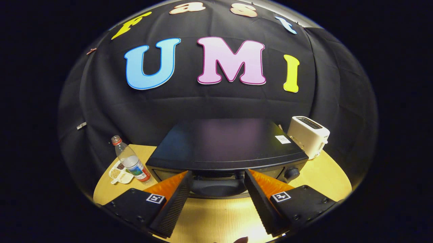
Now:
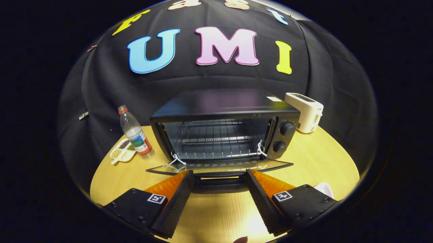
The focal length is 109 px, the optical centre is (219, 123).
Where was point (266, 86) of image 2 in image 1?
[270, 108]
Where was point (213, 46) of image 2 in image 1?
[216, 61]
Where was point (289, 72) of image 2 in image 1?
[296, 90]
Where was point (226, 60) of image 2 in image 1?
[231, 79]
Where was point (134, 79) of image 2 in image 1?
[132, 95]
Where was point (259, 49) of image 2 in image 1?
[266, 65]
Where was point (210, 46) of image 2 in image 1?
[213, 61]
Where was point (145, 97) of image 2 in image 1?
[143, 115]
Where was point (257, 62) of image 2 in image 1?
[263, 82]
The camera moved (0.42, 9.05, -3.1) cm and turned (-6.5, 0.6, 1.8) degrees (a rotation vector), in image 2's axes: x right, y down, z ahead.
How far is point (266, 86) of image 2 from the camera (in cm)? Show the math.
Same point in image 1: (270, 108)
Lens distortion: too large to triangulate
Depth by eye ≈ 65.7 cm
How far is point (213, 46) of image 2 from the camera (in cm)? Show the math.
Same point in image 1: (216, 61)
Lens distortion: too large to triangulate
Depth by eye ≈ 46.0 cm
